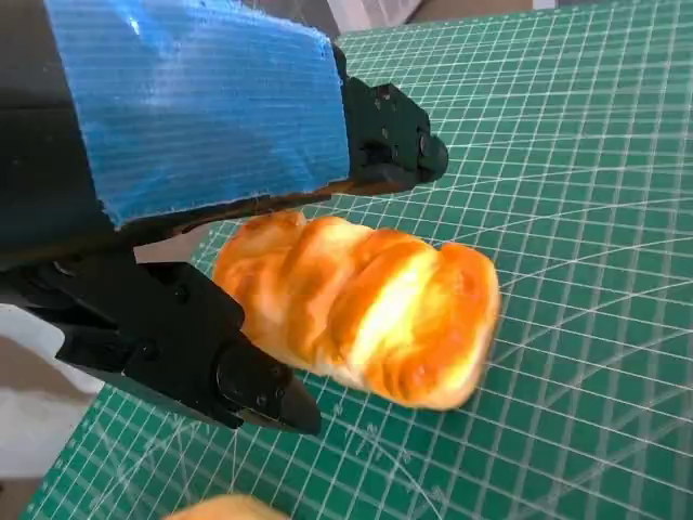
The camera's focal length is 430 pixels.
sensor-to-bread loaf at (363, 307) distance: 5.3 inches
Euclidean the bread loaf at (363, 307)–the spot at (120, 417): 5.7 inches
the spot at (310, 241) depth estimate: 6.1 inches
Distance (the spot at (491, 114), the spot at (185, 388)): 7.9 inches
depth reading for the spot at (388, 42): 11.7 inches
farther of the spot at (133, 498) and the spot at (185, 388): The spot at (133, 498)
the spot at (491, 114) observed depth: 8.7 inches
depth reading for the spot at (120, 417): 7.9 inches
